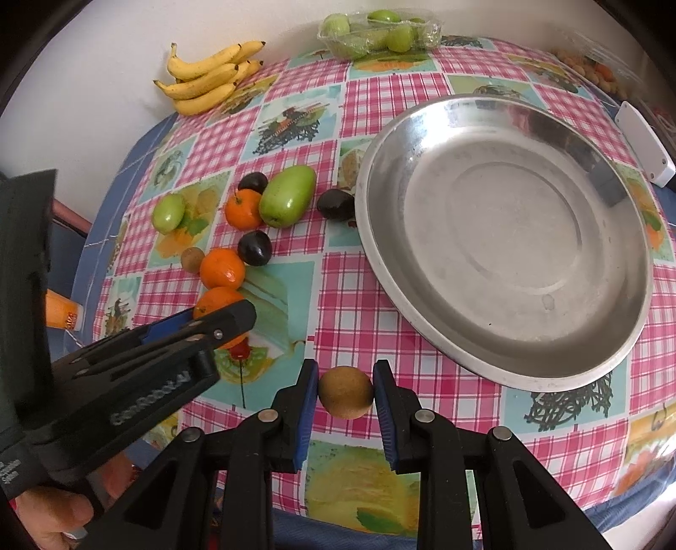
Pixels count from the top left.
Which one is more in the foreground, the dish at pixel (x=507, y=236) or the kiwi at pixel (x=345, y=392)? Answer in a sentence.
Answer: For the dish at pixel (x=507, y=236) versus the kiwi at pixel (x=345, y=392), closer to the camera is the kiwi.
Is the table at pixel (x=350, y=305) less than 10 cm away from where the picture was taken?
Answer: no
Please report the distance between the lens and pixel (x=227, y=116). Tell me briefly.
Answer: The camera sees pixel (x=227, y=116) at a depth of 29.8 cm.
What depth does the camera see pixel (x=379, y=335) at? Tell me briefly.
Answer: The picture puts pixel (x=379, y=335) at a depth of 15.8 cm.
What's the camera's distance to pixel (x=164, y=126)? Answer in a sentence.
Answer: From the viewpoint of this photo, pixel (x=164, y=126) is 41.9 cm away.
